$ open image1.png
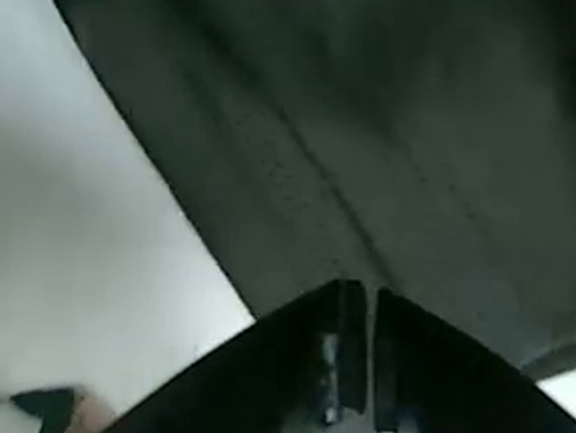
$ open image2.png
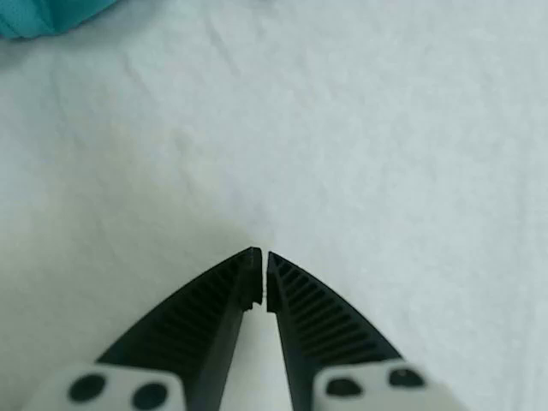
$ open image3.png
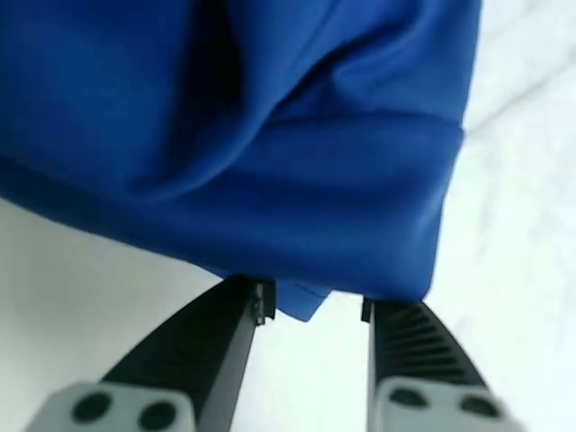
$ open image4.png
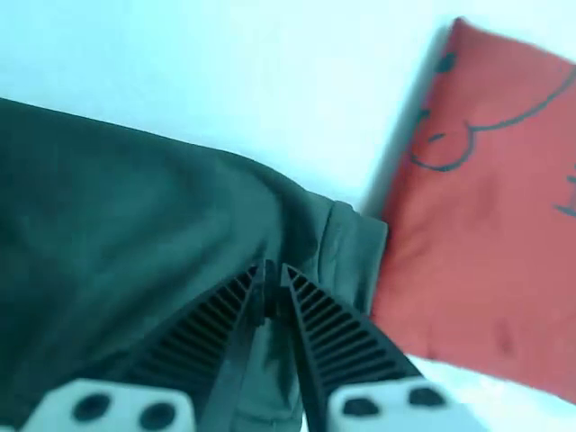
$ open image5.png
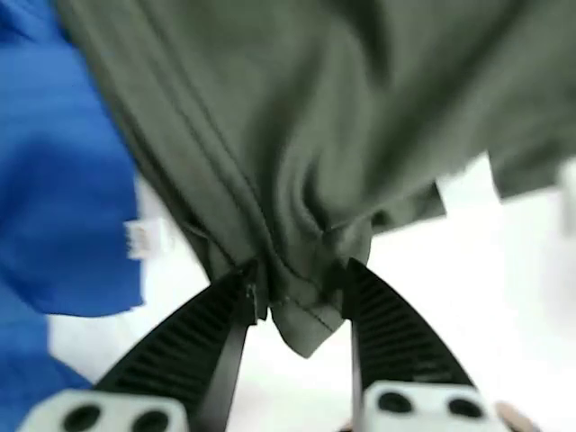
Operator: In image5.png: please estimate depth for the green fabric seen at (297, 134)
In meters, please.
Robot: Roughly 0.126 meters.
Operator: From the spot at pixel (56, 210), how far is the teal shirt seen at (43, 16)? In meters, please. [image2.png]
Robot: Roughly 0.072 meters.
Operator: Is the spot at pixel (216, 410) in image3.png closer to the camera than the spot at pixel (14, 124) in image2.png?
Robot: Yep.
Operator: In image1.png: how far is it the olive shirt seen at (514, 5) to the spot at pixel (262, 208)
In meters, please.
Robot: Roughly 0.055 meters.
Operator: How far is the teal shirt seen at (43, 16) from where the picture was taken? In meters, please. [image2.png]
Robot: Roughly 0.143 meters.
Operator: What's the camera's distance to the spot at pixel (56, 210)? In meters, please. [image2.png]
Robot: Roughly 0.140 meters.
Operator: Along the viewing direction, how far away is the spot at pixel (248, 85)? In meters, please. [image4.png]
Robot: Roughly 0.180 meters.
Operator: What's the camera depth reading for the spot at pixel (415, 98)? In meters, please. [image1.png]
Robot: Roughly 0.141 meters.
